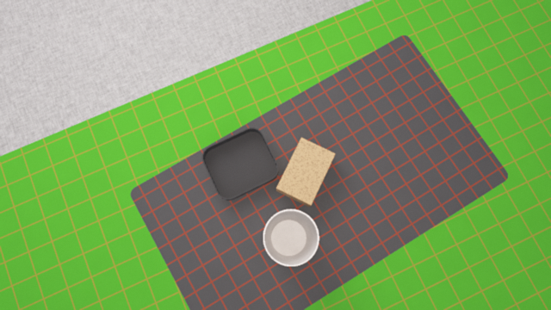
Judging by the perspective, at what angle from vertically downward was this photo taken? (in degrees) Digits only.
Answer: 12
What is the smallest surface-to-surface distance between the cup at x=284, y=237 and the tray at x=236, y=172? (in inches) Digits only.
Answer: 2.6
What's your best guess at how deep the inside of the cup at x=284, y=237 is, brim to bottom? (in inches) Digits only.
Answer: 4.0
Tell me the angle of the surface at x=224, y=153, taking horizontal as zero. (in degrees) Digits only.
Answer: 0
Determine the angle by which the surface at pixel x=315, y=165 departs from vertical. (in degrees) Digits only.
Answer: 90
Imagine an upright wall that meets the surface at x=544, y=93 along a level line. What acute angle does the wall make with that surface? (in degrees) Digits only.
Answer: 90
